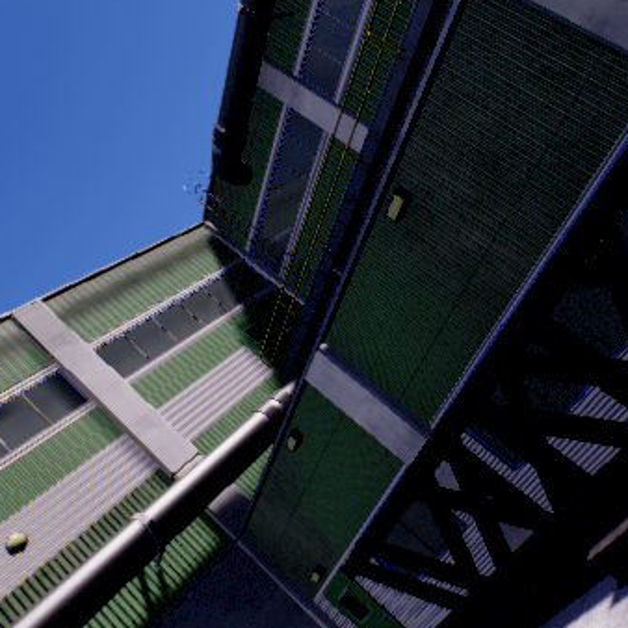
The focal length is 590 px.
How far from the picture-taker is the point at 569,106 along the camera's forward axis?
6605mm

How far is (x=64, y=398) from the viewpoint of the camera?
1889 cm

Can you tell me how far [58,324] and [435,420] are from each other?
551 inches

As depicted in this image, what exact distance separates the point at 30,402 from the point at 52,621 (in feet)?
21.5

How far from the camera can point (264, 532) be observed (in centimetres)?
1650

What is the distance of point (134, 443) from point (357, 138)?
11.1 meters

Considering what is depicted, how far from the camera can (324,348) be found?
1141 cm

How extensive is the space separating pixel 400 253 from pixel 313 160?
11779 mm

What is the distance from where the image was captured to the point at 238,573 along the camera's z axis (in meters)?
16.8

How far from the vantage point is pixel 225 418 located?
1958cm

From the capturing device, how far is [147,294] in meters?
22.0

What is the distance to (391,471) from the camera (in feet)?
39.6

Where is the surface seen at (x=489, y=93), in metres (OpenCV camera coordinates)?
(2.26, -2.85, 7.14)

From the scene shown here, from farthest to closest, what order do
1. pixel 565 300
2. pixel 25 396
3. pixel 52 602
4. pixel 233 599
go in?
1. pixel 25 396
2. pixel 233 599
3. pixel 52 602
4. pixel 565 300

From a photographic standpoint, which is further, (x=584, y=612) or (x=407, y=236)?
(x=407, y=236)

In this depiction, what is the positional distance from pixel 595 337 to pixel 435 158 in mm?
3332

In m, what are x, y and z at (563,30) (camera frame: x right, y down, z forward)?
(2.89, -3.28, 6.22)

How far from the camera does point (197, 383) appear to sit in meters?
20.2

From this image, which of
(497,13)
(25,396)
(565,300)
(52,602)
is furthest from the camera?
(25,396)

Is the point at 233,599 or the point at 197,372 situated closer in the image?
the point at 233,599

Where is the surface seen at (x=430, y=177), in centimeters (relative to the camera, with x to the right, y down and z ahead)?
(169, -201, 830)

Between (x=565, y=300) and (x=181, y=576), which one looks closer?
(x=565, y=300)

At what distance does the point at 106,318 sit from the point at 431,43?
13943 millimetres
